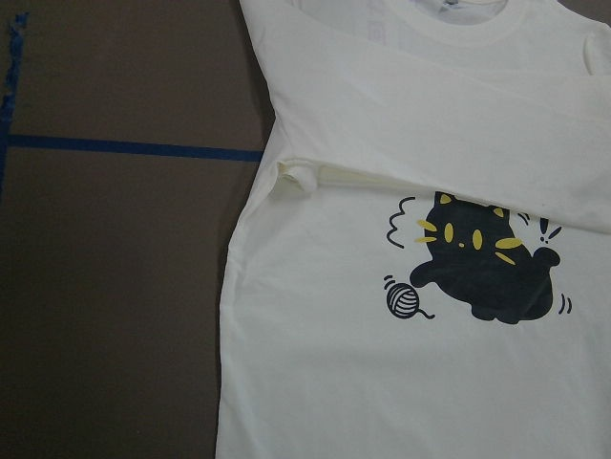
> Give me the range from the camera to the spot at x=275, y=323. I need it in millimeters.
356 millimeters
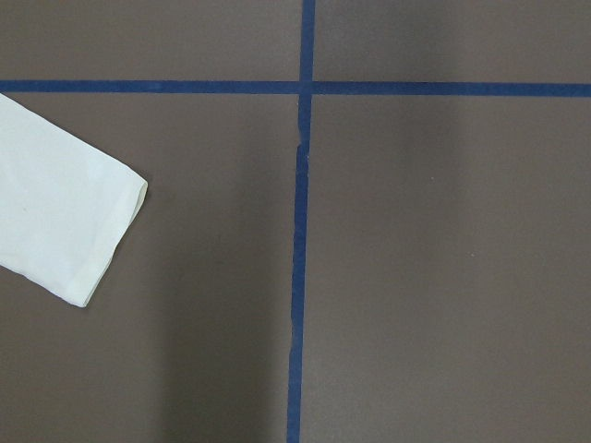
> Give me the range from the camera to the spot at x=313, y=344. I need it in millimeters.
328 millimeters
